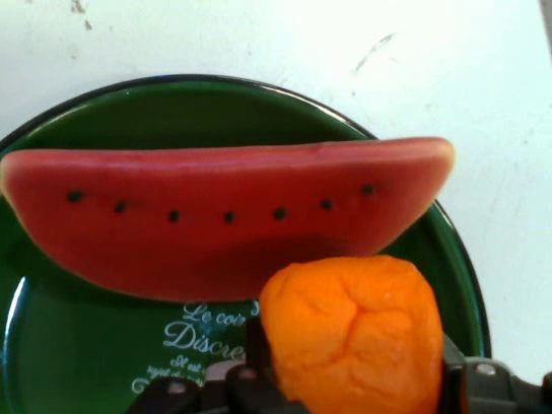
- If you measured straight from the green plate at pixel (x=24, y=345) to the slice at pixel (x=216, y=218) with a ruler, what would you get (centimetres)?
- 10.4 centimetres
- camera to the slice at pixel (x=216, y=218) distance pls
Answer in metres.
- 0.213 metres
